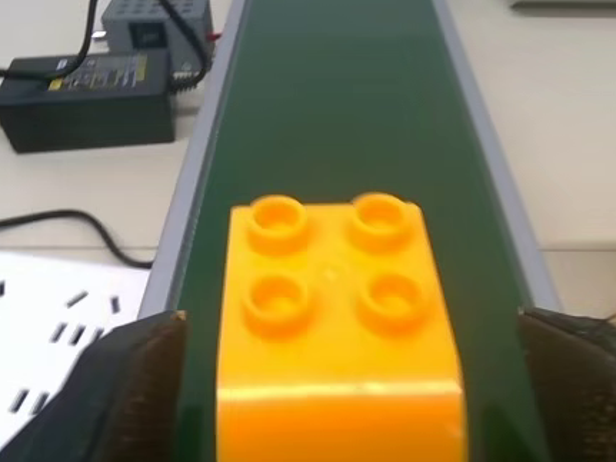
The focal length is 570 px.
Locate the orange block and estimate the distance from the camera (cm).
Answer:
(340,379), 7.6 cm

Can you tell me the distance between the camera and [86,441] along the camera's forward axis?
0.061 m

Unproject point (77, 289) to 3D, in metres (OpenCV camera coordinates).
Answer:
(-0.080, 0.021, 0.195)

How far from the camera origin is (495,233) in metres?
0.144

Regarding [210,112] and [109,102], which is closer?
[210,112]

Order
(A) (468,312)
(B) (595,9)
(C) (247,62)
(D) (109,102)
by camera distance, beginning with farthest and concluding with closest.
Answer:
(B) (595,9), (D) (109,102), (C) (247,62), (A) (468,312)

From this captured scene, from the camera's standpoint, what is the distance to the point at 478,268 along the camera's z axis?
0.135 meters

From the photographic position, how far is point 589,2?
1.393ft

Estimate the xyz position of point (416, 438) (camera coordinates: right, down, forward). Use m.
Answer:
(0.015, 0.028, 0.073)

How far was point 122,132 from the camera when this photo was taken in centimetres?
30.2

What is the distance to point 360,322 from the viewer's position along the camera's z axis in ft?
0.271

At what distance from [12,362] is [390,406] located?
14.3 cm

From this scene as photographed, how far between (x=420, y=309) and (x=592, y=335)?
2.5 cm

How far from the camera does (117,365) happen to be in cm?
7.7

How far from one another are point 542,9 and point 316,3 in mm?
262

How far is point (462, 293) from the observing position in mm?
129

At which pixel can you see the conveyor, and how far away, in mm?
(336, 60), 212 mm

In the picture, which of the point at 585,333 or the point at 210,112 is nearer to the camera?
the point at 585,333

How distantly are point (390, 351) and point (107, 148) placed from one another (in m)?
0.264
